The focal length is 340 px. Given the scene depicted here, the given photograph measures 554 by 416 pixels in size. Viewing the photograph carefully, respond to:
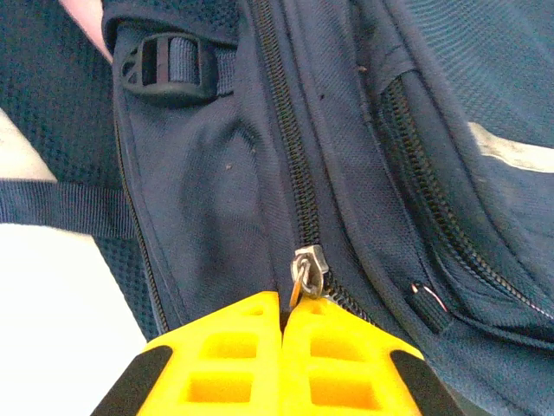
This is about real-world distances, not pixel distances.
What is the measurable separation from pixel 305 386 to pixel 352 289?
0.04m

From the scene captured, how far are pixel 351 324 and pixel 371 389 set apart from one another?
1.7 centimetres

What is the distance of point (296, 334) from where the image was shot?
69 mm

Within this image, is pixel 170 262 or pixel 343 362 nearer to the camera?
pixel 343 362

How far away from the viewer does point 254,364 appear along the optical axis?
0.196 feet

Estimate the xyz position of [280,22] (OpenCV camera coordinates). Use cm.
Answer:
(0.1, -5.4, 10.0)

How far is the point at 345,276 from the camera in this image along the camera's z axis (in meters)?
0.09

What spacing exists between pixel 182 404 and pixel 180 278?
6.3cm

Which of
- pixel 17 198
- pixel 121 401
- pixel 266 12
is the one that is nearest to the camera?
pixel 121 401

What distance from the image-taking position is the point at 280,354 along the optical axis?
2.46 inches

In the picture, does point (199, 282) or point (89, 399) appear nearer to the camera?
point (199, 282)

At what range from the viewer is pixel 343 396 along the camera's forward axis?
0.198 ft

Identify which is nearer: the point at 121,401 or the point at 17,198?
the point at 121,401

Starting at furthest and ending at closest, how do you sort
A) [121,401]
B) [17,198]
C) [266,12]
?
[17,198]
[266,12]
[121,401]

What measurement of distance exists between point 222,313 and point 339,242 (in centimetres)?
3.8

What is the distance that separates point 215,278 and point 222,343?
0.04m

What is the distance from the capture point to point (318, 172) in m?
0.10

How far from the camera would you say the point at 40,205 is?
15.2 centimetres

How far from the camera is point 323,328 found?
0.234 feet

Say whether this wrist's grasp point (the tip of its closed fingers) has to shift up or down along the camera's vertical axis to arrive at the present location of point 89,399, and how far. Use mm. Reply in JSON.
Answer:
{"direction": "down", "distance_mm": 64}

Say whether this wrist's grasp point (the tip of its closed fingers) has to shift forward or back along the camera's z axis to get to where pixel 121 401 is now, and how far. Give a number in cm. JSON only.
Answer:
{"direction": "back", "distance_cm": 4.5}

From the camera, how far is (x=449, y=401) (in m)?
0.05

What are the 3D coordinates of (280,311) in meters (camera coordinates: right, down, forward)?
(0.001, 0.025, 0.079)

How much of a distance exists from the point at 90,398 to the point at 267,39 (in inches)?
7.03

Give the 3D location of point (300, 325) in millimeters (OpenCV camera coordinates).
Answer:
(5, 25, 72)

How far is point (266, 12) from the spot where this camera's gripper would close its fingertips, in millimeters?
88

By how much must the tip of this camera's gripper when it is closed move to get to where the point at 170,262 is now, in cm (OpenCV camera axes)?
(-3.6, -1.1, 1.7)
